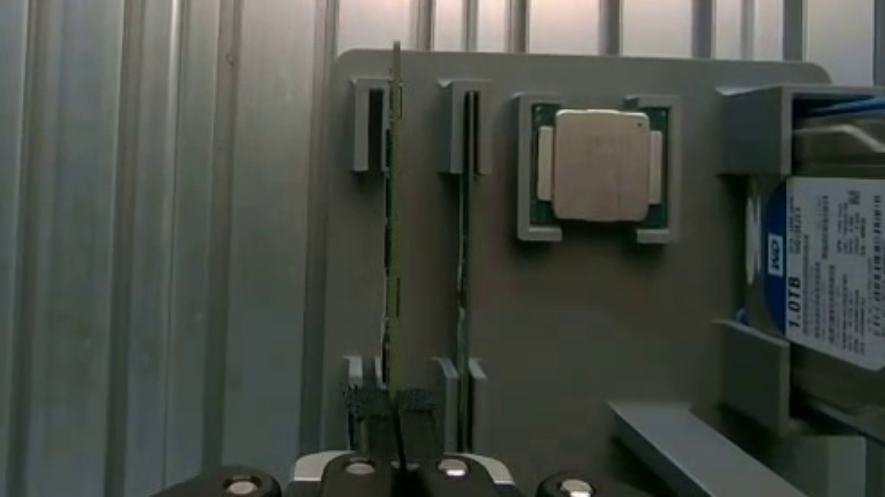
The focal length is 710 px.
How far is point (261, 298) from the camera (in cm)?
28.8
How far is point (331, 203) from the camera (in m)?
0.289
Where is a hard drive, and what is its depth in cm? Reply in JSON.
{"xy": [842, 262], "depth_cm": 22.8}
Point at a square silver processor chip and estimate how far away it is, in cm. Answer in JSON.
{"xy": [602, 148], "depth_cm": 27.3}
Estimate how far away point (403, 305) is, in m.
0.283
